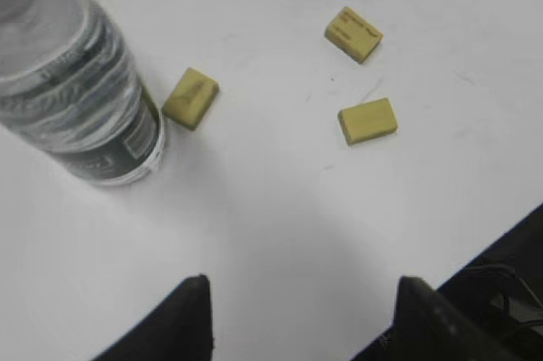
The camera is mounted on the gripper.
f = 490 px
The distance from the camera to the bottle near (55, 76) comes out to 16.4cm.
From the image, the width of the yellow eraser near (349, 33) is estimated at 3.0cm.
